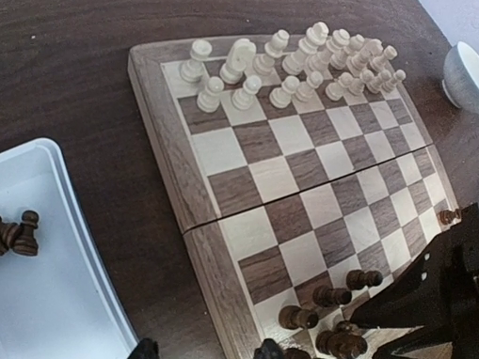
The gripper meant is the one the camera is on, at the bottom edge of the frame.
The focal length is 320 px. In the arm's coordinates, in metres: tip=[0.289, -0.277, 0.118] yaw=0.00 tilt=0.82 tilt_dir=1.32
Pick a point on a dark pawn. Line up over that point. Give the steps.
Dark pawn: pixel (24, 245)
Where the gripper would land: (164, 327)
Offset right in the image ≈ -0.090 m
Offset up in the image ≈ 0.043 m
Image right, in the arm's axes = (cos(yaw), sin(yaw)) = (cos(0.00), sin(0.00)) = (1.000, 0.000)
Image up, in the arm's axes = (-sin(yaw), cos(yaw)) = (0.000, 1.000)
Move = offset right × image right + offset up × image up = -0.090 × (1.000, 0.000) + 0.043 × (0.000, 1.000) = (-0.090, 0.043) m
New position = tip + move = (0.289, -0.277) + (-0.090, 0.043) = (0.199, -0.234) m
Length of the move = √((-0.090)² + 0.043²) = 0.100 m
Lined up to begin with (within 0.02 m)? 0.100 ≥ 0.02, so no
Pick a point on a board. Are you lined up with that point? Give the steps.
Board: pixel (299, 195)
Where the gripper would land: (164, 327)
Offset right in the image ≈ 0.087 m
Offset up in the image ≈ 0.089 m
Image right, in the arm's axes = (cos(yaw), sin(yaw)) = (cos(0.00), sin(0.00)) = (1.000, 0.000)
Image up, in the arm's axes = (-sin(yaw), cos(yaw)) = (0.000, 1.000)
Move = offset right × image right + offset up × image up = 0.087 × (1.000, 0.000) + 0.089 × (0.000, 1.000) = (0.087, 0.089) m
New position = tip + move = (0.289, -0.277) + (0.087, 0.089) = (0.376, -0.188) m
Length of the move = √(0.087² + 0.089²) = 0.124 m
Lined up (within 0.02 m)? 0.124 ≥ 0.02, so no
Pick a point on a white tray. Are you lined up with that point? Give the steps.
White tray: pixel (23, 331)
Where the gripper would land: (164, 327)
Offset right in the image ≈ -0.091 m
Offset up in the image ≈ -0.010 m
Image right, in the arm's axes = (cos(yaw), sin(yaw)) = (cos(0.00), sin(0.00)) = (1.000, 0.000)
Image up, in the arm's axes = (-sin(yaw), cos(yaw)) = (0.000, 1.000)
Move = offset right × image right + offset up × image up = -0.091 × (1.000, 0.000) + (-0.010) × (0.000, 1.000) = (-0.091, -0.010) m
New position = tip + move = (0.289, -0.277) + (-0.091, -0.010) = (0.198, -0.287) m
Length of the move = √((-0.091)² + (-0.010)²) = 0.092 m
Lined up (within 0.02 m)? 0.092 ≥ 0.02, so no
